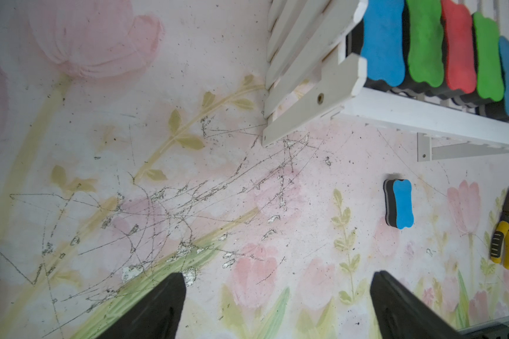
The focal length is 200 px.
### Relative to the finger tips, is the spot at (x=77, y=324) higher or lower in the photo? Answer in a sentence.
The spot at (x=77, y=324) is lower in the photo.

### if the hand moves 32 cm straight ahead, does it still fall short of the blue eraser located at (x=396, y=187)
nope

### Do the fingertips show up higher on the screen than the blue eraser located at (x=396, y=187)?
Nope.

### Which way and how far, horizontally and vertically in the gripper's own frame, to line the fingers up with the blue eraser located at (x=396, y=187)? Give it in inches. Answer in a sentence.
Aligning the claw with the blue eraser located at (x=396, y=187) in the gripper's frame takes 7.3 in to the right and 2.8 in down.

